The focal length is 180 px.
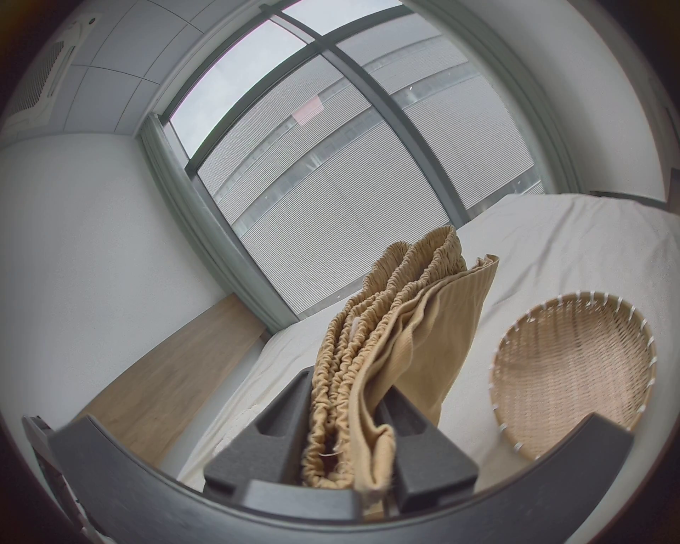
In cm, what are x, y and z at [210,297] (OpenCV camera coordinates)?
(-96.4, 18.7, 120.1)

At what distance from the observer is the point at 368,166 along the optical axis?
1.06 metres

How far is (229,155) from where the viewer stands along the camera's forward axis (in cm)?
114.2

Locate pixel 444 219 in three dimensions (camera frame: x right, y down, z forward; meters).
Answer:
(0.694, -0.348, 1.082)

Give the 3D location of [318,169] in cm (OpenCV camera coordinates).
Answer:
(-13.4, -68.0, 110.7)

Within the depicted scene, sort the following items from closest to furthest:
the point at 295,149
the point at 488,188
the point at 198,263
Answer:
the point at 488,188 → the point at 295,149 → the point at 198,263

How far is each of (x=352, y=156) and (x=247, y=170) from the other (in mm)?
777

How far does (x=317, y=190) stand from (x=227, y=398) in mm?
1434

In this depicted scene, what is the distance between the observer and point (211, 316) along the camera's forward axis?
1057 millimetres

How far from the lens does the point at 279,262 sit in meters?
1.34

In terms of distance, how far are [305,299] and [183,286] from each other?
900 mm

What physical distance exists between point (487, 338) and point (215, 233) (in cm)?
154.2

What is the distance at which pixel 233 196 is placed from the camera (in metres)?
1.25

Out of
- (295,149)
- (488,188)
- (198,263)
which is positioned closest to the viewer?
(488,188)

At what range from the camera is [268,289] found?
132.1 centimetres

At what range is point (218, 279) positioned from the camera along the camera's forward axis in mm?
1292

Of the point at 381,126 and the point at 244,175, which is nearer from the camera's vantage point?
the point at 381,126

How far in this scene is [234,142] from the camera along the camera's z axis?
1.10 m

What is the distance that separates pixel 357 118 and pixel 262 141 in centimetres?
67.9

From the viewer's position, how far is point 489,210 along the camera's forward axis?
0.83 m

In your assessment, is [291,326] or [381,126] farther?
[291,326]

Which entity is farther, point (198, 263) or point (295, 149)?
point (198, 263)

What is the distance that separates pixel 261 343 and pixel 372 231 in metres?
1.18
